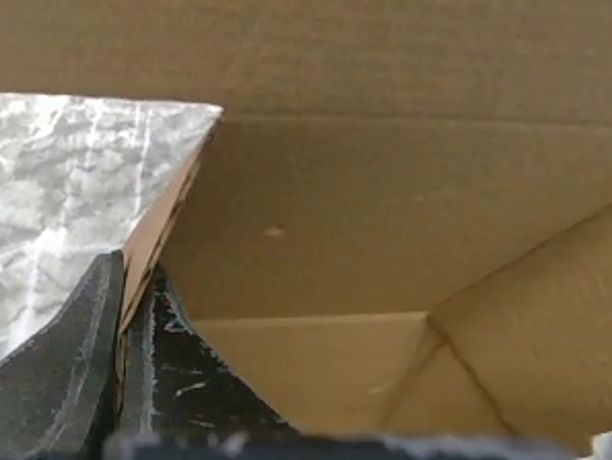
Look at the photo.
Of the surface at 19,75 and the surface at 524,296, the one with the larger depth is the surface at 524,296.
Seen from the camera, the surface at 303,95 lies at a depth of 11.4 cm.
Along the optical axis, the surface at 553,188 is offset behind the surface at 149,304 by 4.9 cm.
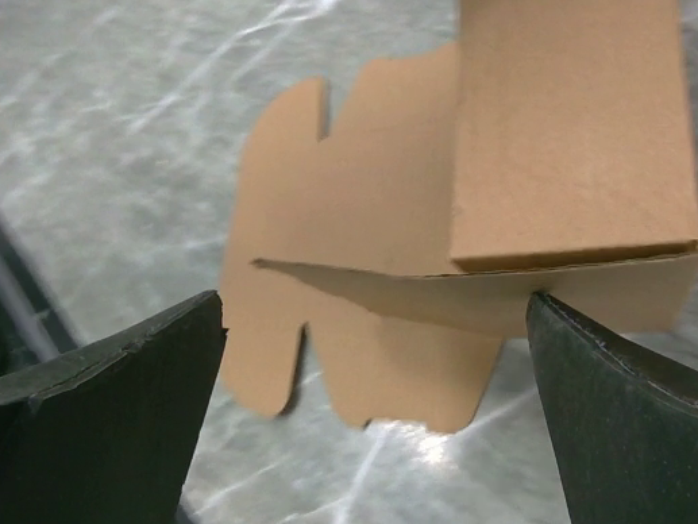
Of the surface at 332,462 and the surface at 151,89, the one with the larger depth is the surface at 151,89.
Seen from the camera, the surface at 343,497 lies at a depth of 23.6 cm.
